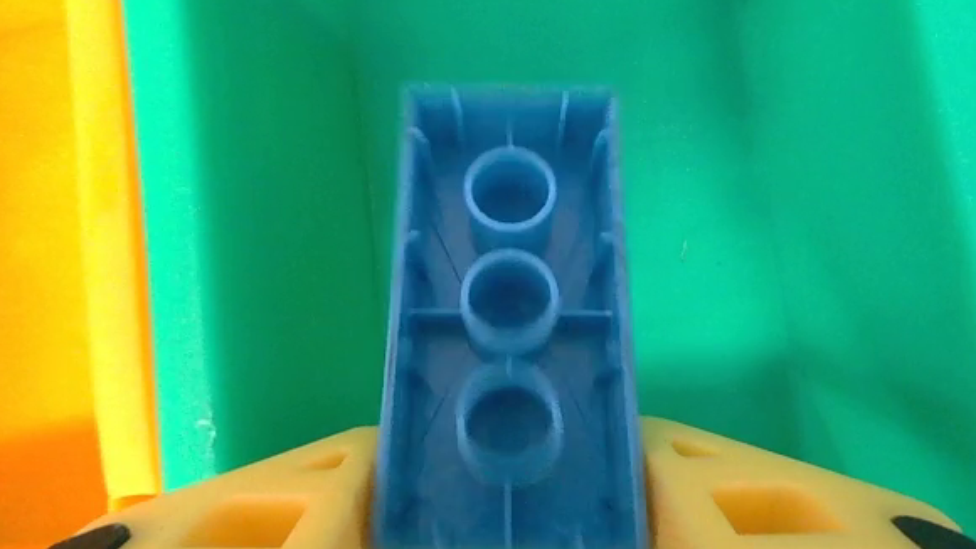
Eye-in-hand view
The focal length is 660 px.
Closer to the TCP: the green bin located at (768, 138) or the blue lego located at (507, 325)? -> The blue lego is nearer.
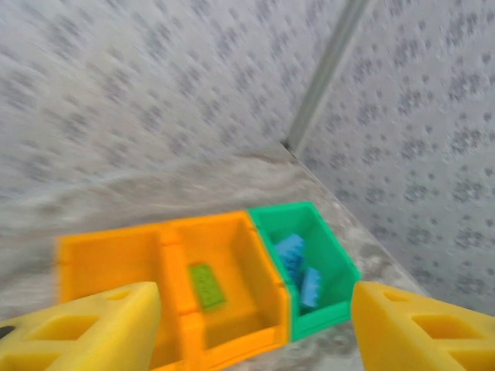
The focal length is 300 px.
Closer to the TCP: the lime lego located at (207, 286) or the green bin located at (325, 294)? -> The lime lego is nearer.
